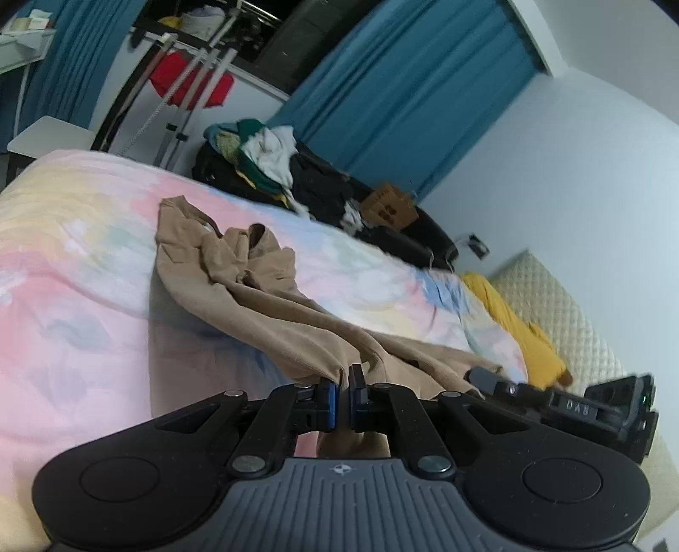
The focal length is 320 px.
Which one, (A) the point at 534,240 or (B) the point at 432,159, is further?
(B) the point at 432,159

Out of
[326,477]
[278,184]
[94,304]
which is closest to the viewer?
[326,477]

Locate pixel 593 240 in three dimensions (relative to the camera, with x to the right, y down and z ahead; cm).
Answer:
(138.1, -28.3, 130.1)

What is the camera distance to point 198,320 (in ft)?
1.396

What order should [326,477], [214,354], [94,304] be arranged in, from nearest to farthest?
[326,477] < [94,304] < [214,354]

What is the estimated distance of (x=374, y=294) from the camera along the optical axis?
909mm

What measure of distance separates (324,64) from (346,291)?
157.2cm

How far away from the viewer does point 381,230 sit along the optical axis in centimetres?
157.9

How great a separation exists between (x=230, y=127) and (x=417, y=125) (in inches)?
50.66

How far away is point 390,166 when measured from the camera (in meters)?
2.181

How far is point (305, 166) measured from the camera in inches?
60.45

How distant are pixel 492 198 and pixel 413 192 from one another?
685 mm

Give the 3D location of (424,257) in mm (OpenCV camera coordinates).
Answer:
(463, -193, 1706)

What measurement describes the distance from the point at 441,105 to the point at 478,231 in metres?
0.960

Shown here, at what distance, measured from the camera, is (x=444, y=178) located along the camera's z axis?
2.333 meters

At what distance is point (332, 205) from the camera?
160.0 centimetres

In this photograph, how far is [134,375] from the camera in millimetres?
298

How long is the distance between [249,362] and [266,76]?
1910 mm

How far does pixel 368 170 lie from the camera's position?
85.27 inches

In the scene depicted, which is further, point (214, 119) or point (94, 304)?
point (214, 119)

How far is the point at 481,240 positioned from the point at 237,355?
1889 mm

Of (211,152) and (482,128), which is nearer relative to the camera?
(211,152)

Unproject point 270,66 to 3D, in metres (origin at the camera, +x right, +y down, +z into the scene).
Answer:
(-0.477, -1.531, 1.686)
